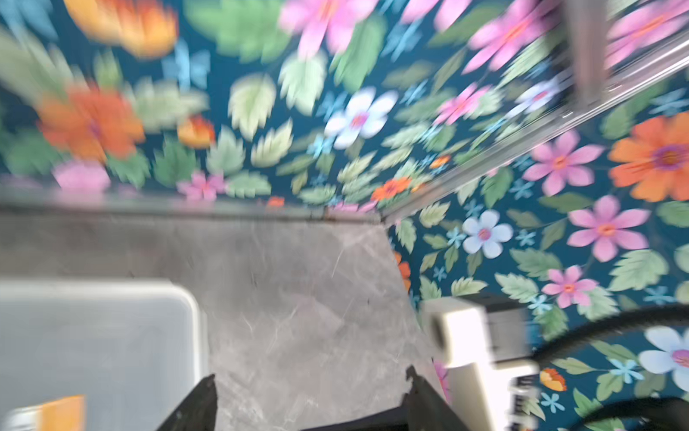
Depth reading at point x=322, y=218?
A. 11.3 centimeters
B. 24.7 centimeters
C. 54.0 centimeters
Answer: C
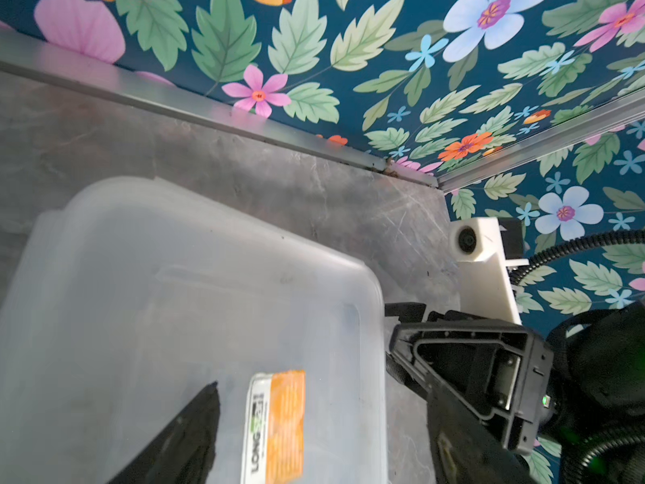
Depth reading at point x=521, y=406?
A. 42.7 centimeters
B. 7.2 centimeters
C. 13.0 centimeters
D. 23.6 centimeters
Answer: C
